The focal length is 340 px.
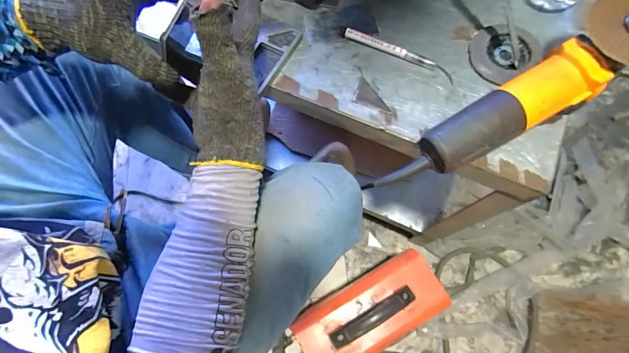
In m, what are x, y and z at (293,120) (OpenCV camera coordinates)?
(-0.052, -0.138, 0.853)

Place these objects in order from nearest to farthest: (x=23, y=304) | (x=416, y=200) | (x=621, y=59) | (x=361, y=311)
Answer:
(x=23, y=304) → (x=621, y=59) → (x=361, y=311) → (x=416, y=200)

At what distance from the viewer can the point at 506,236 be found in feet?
2.851

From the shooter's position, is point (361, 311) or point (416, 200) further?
point (416, 200)

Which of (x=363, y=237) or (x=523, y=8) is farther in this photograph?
(x=363, y=237)

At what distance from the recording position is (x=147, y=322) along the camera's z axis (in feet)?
0.916

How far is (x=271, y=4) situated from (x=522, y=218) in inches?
31.01

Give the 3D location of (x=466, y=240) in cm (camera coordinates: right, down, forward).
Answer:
(39.4, 16.6, 89.2)

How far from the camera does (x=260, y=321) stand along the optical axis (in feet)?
1.134

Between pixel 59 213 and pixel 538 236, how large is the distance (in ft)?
3.191

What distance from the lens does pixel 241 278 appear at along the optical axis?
301 mm

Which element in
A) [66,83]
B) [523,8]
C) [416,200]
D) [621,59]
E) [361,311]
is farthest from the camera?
[416,200]

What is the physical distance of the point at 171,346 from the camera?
0.266m

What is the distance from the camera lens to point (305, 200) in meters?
0.353

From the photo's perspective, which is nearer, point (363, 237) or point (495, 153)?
point (495, 153)

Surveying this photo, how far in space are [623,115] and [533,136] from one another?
32.90 inches

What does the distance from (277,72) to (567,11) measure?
403 millimetres

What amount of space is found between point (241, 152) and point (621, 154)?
112.8cm

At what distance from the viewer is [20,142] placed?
0.405m

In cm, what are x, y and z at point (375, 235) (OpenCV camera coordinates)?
(16.5, 15.9, 92.4)

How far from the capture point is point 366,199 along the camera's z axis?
79.4cm

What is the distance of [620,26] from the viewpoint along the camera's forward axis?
0.372 m

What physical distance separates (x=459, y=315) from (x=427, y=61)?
666 millimetres
